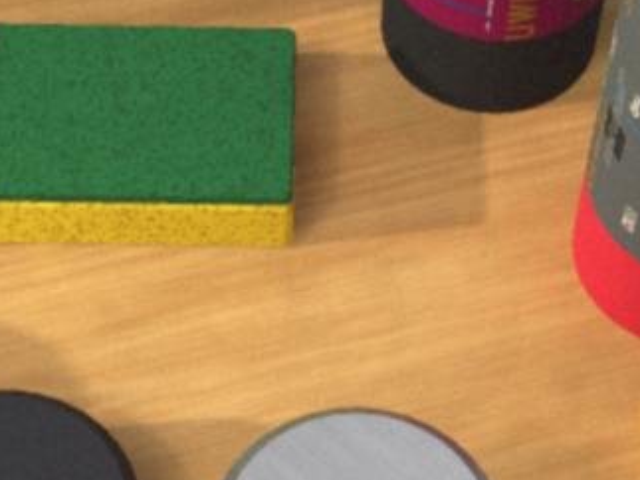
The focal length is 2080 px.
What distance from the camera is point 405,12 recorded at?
0.688 meters

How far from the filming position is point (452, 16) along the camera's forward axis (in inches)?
26.37

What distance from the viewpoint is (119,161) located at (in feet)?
2.157

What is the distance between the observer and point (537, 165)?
0.696 metres

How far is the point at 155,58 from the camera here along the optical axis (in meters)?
0.680
